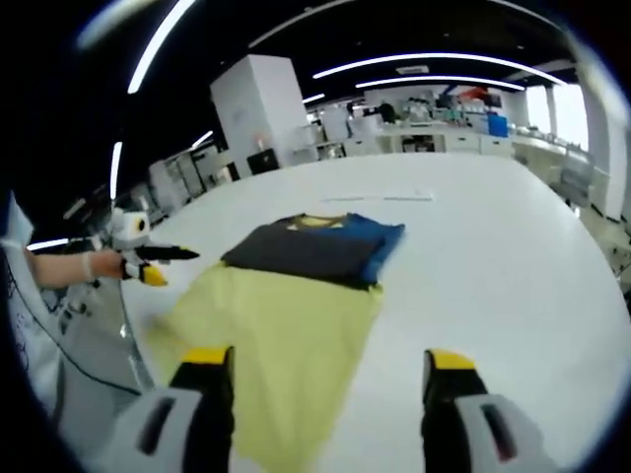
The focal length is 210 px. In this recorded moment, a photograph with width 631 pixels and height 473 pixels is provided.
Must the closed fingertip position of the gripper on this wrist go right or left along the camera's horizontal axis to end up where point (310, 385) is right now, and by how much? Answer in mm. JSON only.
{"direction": "left", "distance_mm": 26}

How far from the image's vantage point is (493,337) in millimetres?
150

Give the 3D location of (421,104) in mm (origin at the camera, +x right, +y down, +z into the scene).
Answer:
(2617, -4054, 4147)

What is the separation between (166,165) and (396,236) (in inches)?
258.86

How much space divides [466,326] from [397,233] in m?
0.190

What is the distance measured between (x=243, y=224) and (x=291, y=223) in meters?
0.202

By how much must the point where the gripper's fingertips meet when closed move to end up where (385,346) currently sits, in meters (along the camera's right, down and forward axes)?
(0.050, 0.039, 0.062)

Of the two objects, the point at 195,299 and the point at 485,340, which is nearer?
the point at 485,340

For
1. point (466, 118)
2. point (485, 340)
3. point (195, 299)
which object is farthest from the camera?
point (466, 118)

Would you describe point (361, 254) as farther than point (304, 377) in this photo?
Yes

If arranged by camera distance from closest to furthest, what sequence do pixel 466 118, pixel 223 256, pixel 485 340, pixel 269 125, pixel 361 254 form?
pixel 485 340
pixel 361 254
pixel 223 256
pixel 269 125
pixel 466 118

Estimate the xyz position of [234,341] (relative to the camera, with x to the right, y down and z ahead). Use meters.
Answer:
(-0.118, 0.114, 0.233)

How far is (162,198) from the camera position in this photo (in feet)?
14.158

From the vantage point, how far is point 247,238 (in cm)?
46.1

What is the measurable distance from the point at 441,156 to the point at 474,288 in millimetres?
799

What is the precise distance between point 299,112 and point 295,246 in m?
3.294

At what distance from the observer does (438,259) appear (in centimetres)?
26.8

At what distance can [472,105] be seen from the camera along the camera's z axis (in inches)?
134.85

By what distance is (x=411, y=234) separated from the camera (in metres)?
0.337

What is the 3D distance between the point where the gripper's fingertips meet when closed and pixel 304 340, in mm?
104

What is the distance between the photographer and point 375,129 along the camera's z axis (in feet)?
7.006

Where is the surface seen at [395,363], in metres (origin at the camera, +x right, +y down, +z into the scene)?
(0.067, 0.106, 0.171)

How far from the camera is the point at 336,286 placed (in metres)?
0.275

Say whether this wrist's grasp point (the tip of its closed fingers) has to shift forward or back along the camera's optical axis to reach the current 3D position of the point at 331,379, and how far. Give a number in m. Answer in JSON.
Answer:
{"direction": "forward", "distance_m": 0.043}

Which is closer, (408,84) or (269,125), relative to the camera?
(269,125)

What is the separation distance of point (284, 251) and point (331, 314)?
178mm

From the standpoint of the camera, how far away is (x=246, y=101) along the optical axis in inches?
87.00
